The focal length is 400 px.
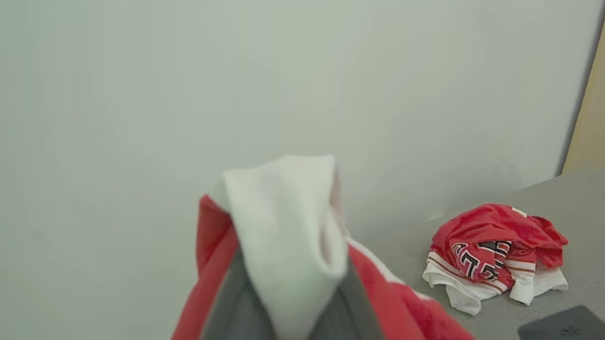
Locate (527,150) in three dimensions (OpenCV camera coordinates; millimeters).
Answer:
(798, -71, 1440)

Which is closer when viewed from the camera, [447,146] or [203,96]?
[203,96]

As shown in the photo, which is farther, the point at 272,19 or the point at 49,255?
the point at 272,19

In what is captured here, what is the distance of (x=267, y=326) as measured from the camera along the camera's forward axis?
75 mm

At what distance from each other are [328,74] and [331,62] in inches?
0.98

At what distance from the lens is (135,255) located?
0.67 m

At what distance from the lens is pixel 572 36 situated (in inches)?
54.62

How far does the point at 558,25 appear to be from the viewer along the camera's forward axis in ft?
4.27

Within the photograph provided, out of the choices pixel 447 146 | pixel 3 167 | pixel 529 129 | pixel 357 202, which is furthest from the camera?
pixel 529 129

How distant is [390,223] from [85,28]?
0.85m

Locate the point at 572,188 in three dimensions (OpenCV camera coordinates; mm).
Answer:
(618, 42, 928)

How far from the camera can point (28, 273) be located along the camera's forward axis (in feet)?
1.88

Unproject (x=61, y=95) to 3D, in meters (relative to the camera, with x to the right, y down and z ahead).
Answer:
(-0.339, -0.105, 0.533)

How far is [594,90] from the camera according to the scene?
1414 millimetres

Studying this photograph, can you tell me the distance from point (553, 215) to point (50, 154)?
881 mm

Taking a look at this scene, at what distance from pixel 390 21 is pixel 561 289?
59.7 centimetres

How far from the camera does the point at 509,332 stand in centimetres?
51.6

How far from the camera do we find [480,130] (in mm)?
1217

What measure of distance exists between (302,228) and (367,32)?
2.702ft

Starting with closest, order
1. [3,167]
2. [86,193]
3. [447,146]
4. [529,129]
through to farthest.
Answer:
[3,167] → [86,193] → [447,146] → [529,129]

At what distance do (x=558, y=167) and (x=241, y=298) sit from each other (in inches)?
74.26

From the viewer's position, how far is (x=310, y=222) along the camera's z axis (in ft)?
0.27

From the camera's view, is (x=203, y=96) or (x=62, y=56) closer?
(x=62, y=56)
